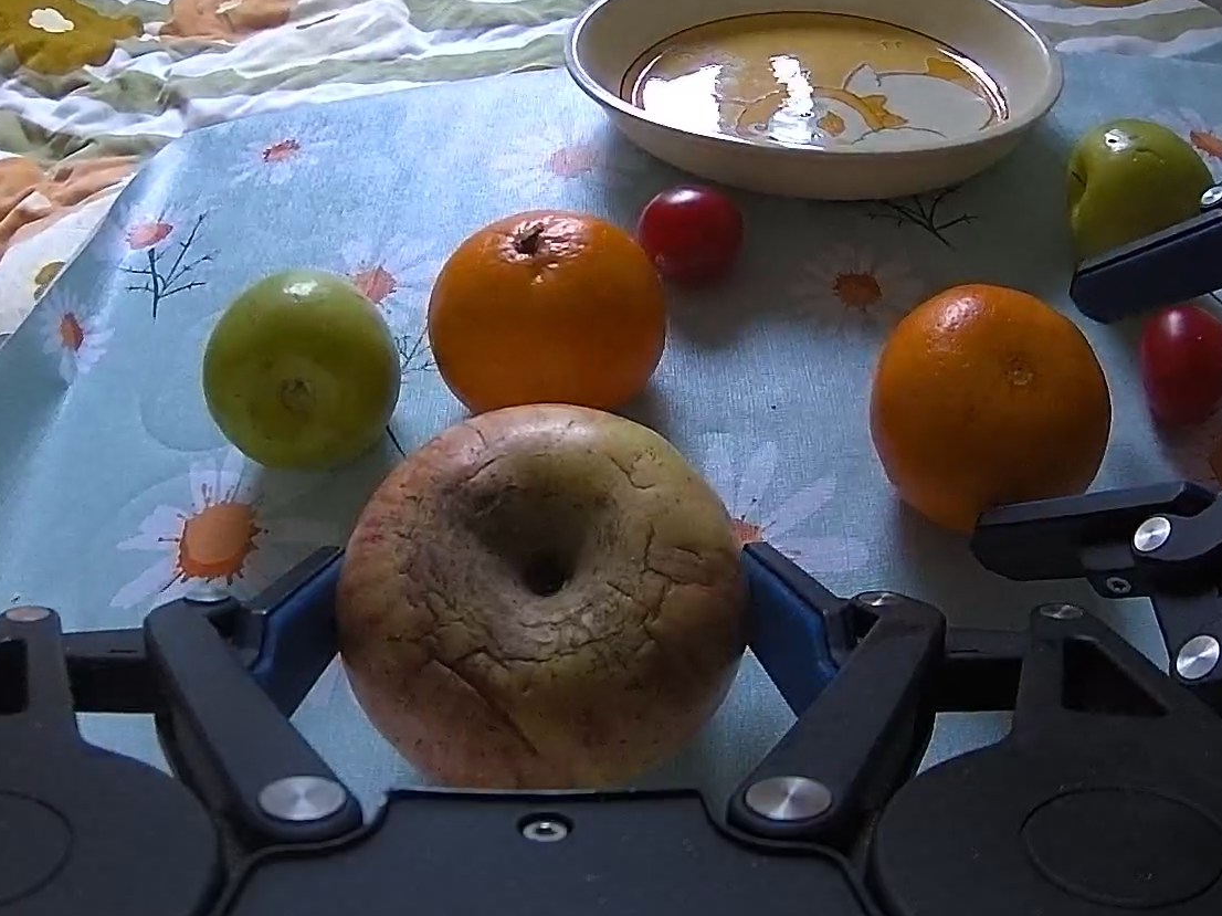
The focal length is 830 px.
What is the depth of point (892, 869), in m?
0.049
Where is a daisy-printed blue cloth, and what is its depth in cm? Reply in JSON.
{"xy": [779, 382], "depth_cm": 21.8}
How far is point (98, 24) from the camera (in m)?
1.085
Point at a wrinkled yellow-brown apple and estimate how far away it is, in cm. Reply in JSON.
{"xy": [543, 603], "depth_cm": 12.0}
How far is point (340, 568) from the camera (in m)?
0.130
